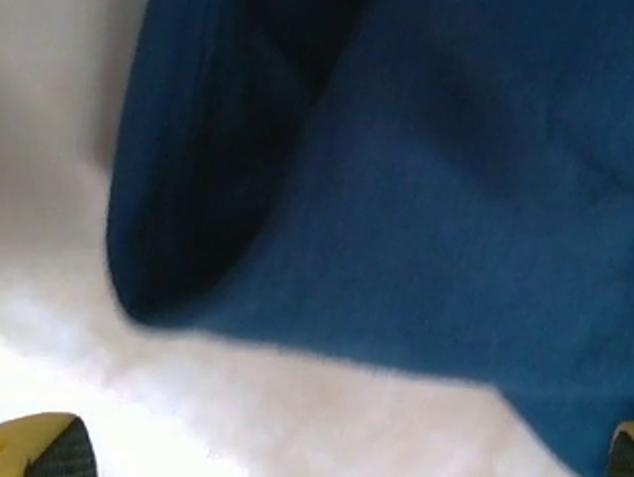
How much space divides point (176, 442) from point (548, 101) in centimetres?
8.7

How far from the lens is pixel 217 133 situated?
0.110 m

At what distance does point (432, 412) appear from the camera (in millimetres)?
163

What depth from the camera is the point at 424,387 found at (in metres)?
0.159

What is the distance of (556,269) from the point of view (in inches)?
5.10

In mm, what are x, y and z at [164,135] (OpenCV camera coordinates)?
(-21, -14, 107)

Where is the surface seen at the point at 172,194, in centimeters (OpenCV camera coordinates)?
(-2.0, -0.6, 11.0)

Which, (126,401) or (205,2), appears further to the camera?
(126,401)

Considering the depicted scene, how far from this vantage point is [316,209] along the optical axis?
107mm

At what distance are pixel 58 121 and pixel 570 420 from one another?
114 mm

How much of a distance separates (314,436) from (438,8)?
86 millimetres

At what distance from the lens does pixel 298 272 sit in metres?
0.107

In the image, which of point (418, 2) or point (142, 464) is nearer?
point (418, 2)

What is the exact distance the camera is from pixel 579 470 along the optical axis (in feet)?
0.563

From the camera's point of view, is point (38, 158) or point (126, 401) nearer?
point (38, 158)

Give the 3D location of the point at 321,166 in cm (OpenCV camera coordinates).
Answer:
(0.1, -1.0, 10.7)

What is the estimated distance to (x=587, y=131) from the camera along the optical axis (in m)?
0.123

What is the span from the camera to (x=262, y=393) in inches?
5.68

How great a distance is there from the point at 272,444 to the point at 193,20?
8.3 centimetres

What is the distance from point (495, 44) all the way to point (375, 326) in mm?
46
